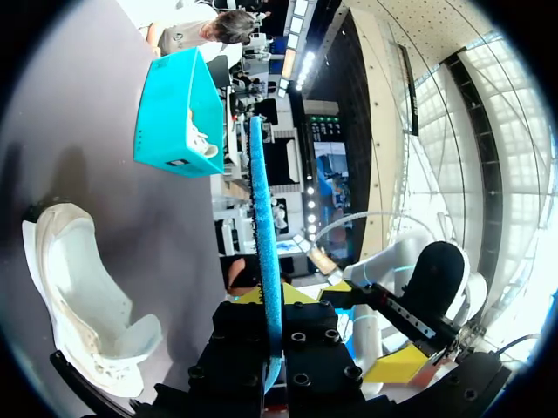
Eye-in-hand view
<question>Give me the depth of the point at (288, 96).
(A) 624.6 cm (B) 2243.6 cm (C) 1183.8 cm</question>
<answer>(A)</answer>
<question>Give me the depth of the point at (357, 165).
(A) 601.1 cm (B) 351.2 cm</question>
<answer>(A)</answer>
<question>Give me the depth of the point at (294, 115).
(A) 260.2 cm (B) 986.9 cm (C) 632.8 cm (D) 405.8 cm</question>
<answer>(C)</answer>
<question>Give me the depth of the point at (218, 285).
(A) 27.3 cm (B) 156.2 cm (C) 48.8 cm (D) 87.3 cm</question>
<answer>(D)</answer>
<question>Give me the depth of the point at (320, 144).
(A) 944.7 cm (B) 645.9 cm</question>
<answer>(B)</answer>
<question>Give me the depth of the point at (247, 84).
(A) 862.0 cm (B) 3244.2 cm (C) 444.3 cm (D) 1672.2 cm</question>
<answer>(C)</answer>
